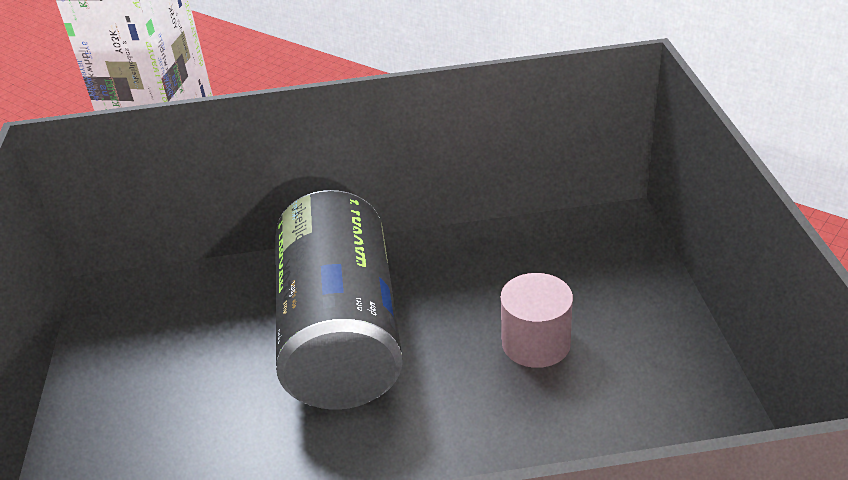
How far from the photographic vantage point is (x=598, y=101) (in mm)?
567

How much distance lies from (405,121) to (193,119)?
12.8cm

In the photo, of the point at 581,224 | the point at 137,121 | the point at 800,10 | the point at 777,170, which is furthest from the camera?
the point at 777,170

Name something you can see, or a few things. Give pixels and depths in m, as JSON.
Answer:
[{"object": "can", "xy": [334, 303], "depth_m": 0.461}]

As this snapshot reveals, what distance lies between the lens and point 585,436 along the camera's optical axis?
465 mm

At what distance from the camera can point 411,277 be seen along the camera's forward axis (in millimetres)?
572

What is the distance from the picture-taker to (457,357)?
20.29 inches

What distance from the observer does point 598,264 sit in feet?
1.87

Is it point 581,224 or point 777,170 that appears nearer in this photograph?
point 581,224

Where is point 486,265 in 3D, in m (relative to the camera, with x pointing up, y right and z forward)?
(-0.016, 0.040, 0.576)

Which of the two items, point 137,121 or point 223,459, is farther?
point 137,121

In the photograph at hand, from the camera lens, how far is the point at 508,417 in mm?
479

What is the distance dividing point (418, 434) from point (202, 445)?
115 mm

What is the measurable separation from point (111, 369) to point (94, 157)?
0.13 metres

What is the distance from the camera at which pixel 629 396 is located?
484 mm

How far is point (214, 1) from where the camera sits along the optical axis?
148.8 centimetres

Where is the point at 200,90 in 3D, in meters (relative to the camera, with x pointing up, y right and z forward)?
(0.125, -0.187, 0.753)

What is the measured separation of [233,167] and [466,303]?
0.17 metres
